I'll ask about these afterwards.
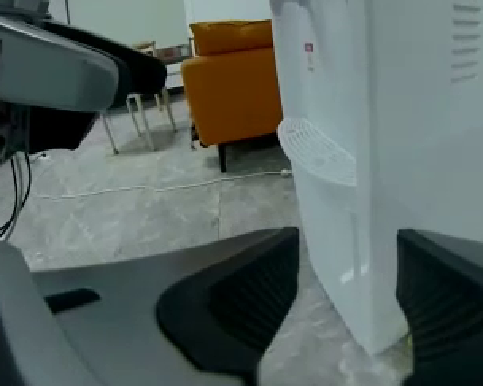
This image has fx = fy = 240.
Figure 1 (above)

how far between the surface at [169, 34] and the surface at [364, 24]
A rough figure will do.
It comes to 3.44 m.
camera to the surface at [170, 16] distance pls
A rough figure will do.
Its depth is about 2.70 m.
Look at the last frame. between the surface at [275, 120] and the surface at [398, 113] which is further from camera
It would be the surface at [275, 120].
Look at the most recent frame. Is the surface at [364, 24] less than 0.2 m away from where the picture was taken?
yes
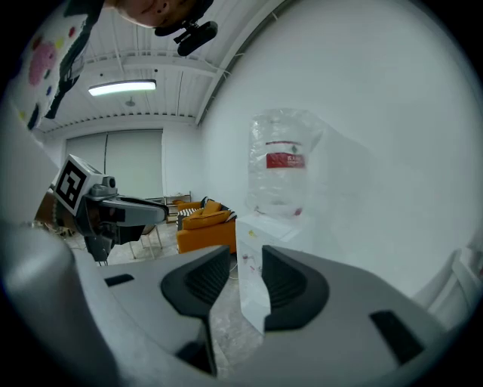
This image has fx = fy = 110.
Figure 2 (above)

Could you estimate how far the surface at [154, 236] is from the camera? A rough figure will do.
Maybe 1.76 m.
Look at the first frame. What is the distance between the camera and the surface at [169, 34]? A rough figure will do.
Approximately 2.82 m.
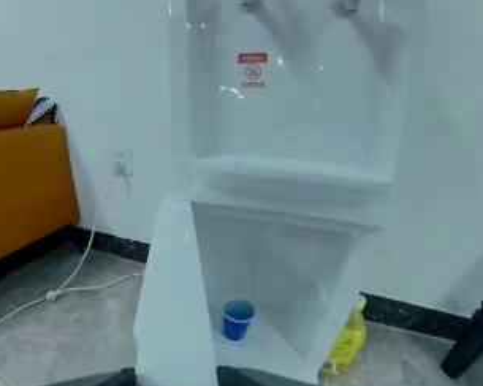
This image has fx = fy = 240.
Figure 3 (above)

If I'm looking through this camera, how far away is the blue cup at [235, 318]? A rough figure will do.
It's roughly 0.45 m from the lens.
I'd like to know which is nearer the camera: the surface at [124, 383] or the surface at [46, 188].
The surface at [124, 383], by the look of it.
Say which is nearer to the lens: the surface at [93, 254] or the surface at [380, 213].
The surface at [380, 213] is nearer.
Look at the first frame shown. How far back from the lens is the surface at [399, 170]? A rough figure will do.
I'd estimate 0.18 m.
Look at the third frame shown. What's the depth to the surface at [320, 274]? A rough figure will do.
I'd estimate 0.40 m.
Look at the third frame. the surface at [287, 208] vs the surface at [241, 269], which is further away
My answer is the surface at [241, 269].
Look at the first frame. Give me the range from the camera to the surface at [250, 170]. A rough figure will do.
That's 1.18 m.
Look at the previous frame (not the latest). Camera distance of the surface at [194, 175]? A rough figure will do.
Approximately 2.96 m.
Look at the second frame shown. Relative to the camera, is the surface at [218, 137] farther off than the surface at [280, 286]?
yes
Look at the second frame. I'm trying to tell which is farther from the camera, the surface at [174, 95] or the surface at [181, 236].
My answer is the surface at [174, 95].
